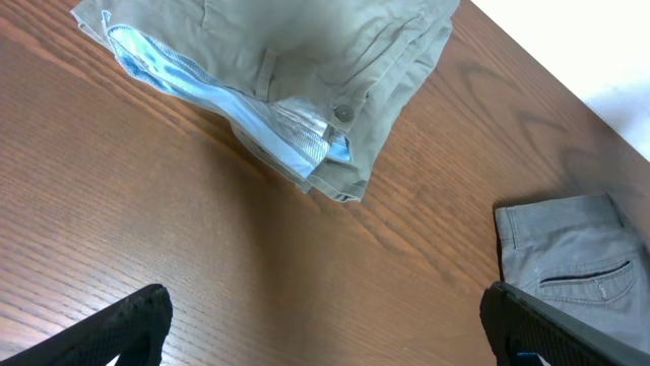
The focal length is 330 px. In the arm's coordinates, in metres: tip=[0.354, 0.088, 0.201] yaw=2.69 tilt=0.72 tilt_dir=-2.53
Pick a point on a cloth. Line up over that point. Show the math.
Cloth: at (574, 254)
Spot straight below the gripper: (231, 255)
Error right in the picture ≈ 0.402 m
Error up in the picture ≈ -0.002 m
Picture right, in the arm's axes = (cos(yaw), sin(yaw)) = (cos(2.69), sin(2.69)) = (-0.900, 0.436)
Picture up, in the arm's axes = (-sin(yaw), cos(yaw)) = (-0.436, -0.900)
Move = error right · picture right + error up · picture up = 0.402 · (-0.900, 0.436) + (-0.002) · (-0.436, -0.900) = (-0.361, 0.177) m
Goal = tip + move = (0.354, 0.088) + (-0.361, 0.177) = (-0.007, 0.265) m
Distance to move = √((-0.361)² + 0.177²) = 0.402 m
Already lined up (within 0.02 m)? 0.402 ≥ 0.02, so no
